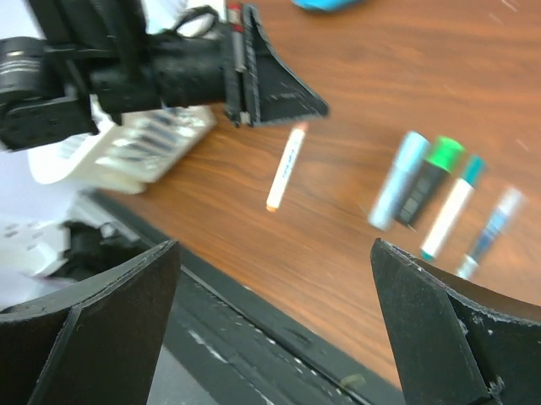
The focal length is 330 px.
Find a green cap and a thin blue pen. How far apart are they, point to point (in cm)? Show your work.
Green cap: pixel (445, 153), depth ≈ 36.1 cm
Thin blue pen: pixel (511, 198), depth ≈ 33.0 cm
Gap across the image ≈ 7.1 cm
Depth gap = 36.1 - 33.0 = 3.1 cm
Straight-line distance = √(gap across the image² + depth gap²) = √(7.1² + 3.1²) = 7.7 cm
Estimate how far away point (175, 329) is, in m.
0.505
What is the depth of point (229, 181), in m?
0.537
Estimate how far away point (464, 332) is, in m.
0.075
